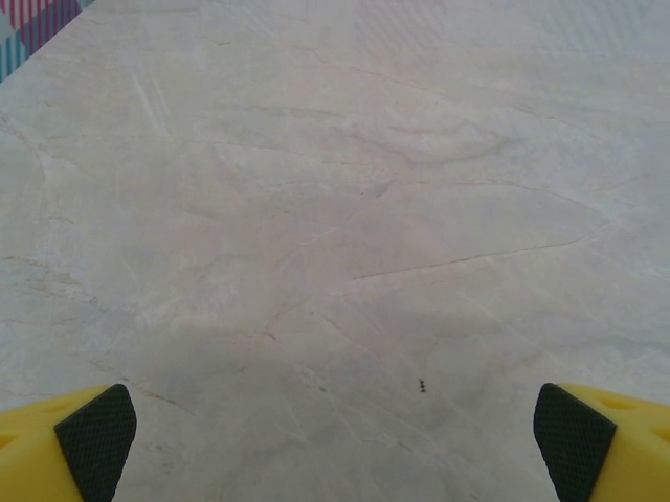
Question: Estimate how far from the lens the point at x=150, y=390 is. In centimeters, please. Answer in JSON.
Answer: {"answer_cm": 14.4}

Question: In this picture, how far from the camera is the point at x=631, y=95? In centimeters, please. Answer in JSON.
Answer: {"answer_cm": 23.7}

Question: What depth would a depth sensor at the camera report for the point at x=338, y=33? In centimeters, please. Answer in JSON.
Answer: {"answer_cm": 29.0}

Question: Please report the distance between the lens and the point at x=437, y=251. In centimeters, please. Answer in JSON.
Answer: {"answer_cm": 17.6}

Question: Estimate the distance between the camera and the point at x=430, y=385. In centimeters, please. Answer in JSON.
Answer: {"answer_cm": 14.3}

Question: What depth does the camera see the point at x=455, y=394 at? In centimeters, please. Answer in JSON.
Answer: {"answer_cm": 14.0}

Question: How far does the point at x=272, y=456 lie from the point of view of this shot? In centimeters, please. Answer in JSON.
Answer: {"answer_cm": 13.1}

